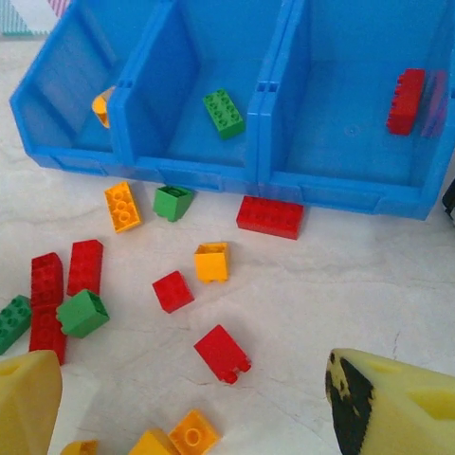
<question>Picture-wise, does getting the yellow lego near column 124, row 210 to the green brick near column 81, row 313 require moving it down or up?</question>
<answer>down</answer>
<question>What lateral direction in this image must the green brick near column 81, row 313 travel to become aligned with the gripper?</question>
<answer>right</answer>
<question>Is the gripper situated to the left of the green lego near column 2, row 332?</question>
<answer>No</answer>
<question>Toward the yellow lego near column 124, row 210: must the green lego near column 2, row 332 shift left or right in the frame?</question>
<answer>right</answer>
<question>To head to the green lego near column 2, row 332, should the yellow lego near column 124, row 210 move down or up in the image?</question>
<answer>down</answer>
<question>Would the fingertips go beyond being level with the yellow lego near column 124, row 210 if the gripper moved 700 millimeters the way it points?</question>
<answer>Yes</answer>
